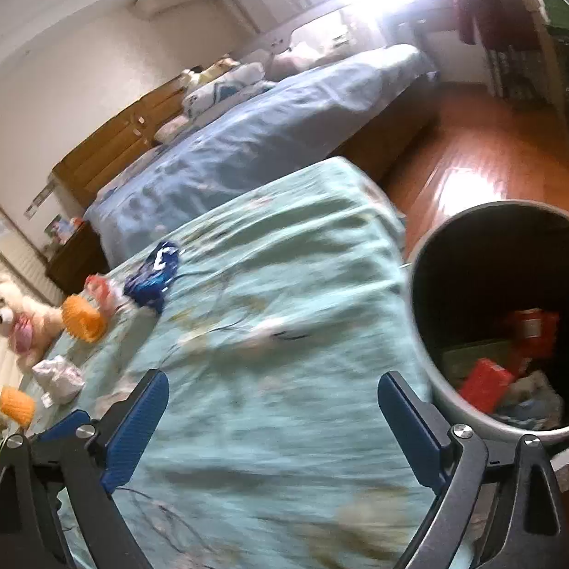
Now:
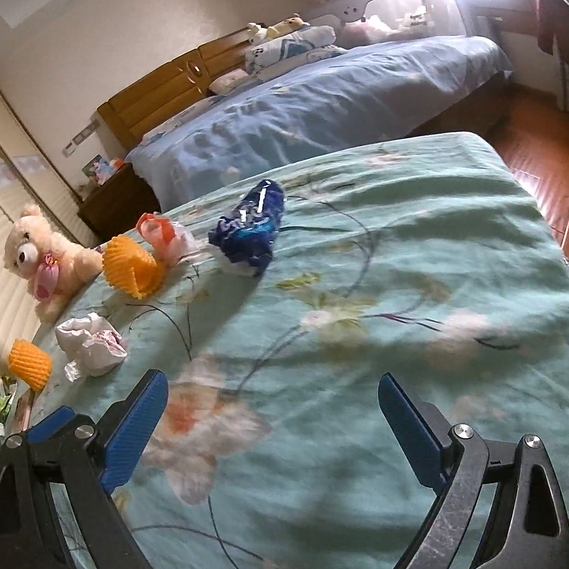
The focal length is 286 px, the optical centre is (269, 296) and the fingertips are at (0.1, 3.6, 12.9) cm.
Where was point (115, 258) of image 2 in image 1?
[69, 314]
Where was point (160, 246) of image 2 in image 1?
[101, 301]
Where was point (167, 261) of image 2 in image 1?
[108, 311]
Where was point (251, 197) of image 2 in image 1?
[150, 258]
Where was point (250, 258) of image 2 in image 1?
[147, 303]
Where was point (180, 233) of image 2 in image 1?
[112, 289]
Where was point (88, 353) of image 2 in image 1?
[56, 385]
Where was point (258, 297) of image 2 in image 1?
[158, 329]
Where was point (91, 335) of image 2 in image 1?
[57, 372]
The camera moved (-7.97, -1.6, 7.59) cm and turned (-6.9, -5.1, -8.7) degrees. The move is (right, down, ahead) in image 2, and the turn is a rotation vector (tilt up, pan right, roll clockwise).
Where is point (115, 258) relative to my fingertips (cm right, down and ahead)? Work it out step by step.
Match in image 1: (69, 314)
Lens distortion: too large to triangulate
Estimated depth ≈ 26.0 cm
Right of the camera ≈ -15.8 cm
Down from the camera ≈ -3.9 cm
Offset = (right, down, depth) − fingertips = (-15.8, -3.9, 26.0) − (0.1, 3.6, 12.9) = (-15.9, -7.5, 13.1) cm
Would closing now pinch that exact spot? no
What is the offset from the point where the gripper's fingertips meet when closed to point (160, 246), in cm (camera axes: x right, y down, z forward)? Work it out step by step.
Match in image 1: (101, 301)
Lens distortion: too large to triangulate
Estimated depth ≈ 28.0 cm
Right of the camera ≈ -11.4 cm
Down from the camera ≈ -5.2 cm
Offset = (right, down, depth) − fingertips = (-11.4, -5.2, 28.0) − (0.1, 3.6, 12.9) = (-11.5, -8.8, 15.1) cm
Would closing now pinch that exact spot? no
